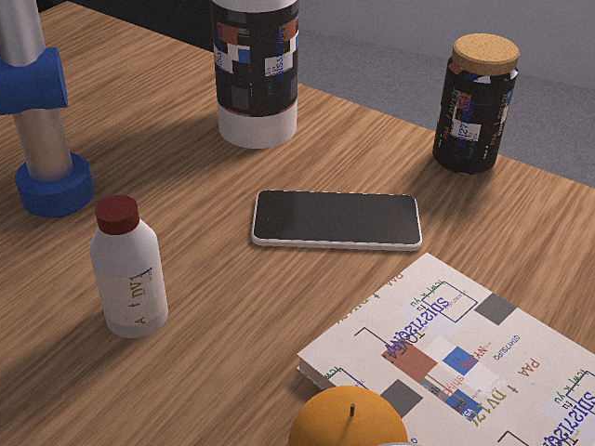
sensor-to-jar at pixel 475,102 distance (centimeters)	66.7
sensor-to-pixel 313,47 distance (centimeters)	288.8
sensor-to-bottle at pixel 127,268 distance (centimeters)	50.7
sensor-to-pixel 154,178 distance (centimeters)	71.5
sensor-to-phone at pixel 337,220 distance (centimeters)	65.7
